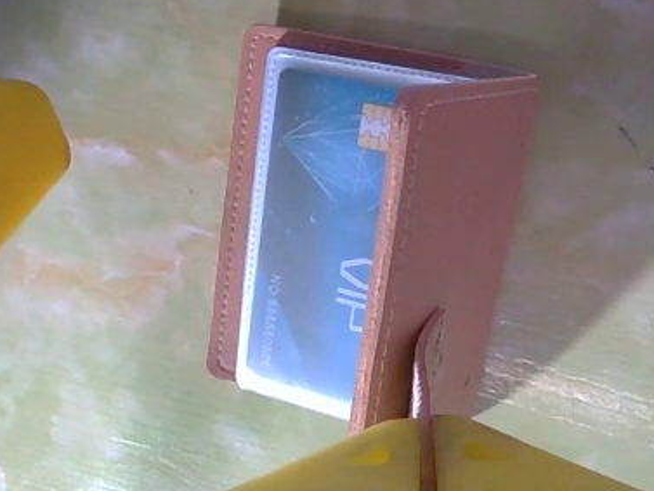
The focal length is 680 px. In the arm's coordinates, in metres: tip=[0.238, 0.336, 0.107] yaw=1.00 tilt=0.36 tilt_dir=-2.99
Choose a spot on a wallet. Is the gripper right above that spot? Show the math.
Wallet: pixel (453, 205)
Spot straight below the gripper: (507, 265)
Offset right in the picture ≈ -0.003 m
Offset up in the picture ≈ 0.028 m
Picture right, in the arm's axes = (cos(yaw), sin(yaw)) = (cos(1.00), sin(1.00)) = (0.540, 0.841)
Picture up, in the arm's axes = (-sin(yaw), cos(yaw)) = (-0.841, 0.540)
Move = offset right × picture right + offset up × picture up = -0.003 × (0.540, 0.841) + 0.028 × (-0.841, 0.540) = (-0.025, 0.013) m
Target = tip + move = (0.238, 0.336) + (-0.025, 0.013) = (0.213, 0.349) m
Distance to move = √((-0.025)² + 0.013²) = 0.028 m
Lined up (within 0.02 m)? 0.028 ≥ 0.02, so no
